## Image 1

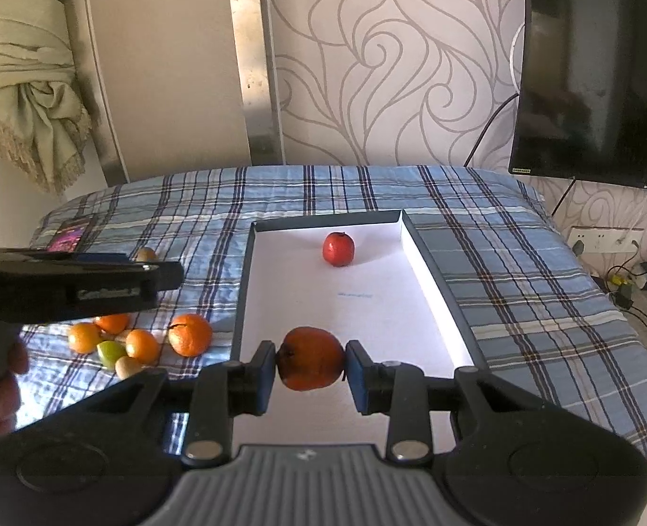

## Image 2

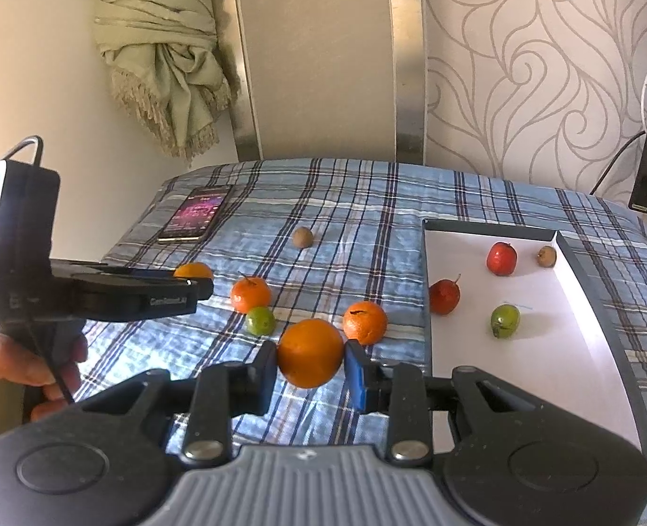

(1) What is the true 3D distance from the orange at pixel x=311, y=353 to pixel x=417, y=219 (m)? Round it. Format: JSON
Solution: {"estimate_m": 0.36}
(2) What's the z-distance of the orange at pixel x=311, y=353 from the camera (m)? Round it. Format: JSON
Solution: {"estimate_m": 0.13}
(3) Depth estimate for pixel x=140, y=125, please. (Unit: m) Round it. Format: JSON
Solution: {"estimate_m": 0.61}
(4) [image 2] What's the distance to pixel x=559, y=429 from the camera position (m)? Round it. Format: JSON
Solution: {"estimate_m": 0.05}
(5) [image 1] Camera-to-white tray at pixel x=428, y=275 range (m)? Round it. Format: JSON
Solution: {"estimate_m": 0.32}
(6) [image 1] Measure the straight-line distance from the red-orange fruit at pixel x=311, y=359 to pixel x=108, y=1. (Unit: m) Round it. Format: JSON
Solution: {"estimate_m": 0.71}
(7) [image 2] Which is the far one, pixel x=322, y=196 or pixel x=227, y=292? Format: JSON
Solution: {"estimate": "pixel x=322, y=196"}
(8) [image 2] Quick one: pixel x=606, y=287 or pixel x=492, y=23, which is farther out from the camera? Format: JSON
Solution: {"estimate": "pixel x=492, y=23"}
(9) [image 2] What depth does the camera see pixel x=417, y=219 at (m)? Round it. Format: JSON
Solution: {"estimate_m": 0.46}
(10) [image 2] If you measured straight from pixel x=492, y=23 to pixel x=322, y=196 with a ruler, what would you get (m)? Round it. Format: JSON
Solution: {"estimate_m": 0.45}
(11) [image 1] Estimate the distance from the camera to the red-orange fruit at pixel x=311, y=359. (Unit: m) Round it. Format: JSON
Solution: {"estimate_m": 0.13}
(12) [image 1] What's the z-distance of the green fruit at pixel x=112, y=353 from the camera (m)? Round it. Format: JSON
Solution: {"estimate_m": 0.26}
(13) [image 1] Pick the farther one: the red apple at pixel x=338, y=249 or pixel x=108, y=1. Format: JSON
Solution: {"estimate": "pixel x=108, y=1"}
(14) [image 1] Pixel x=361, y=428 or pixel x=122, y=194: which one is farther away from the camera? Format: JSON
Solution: {"estimate": "pixel x=122, y=194"}
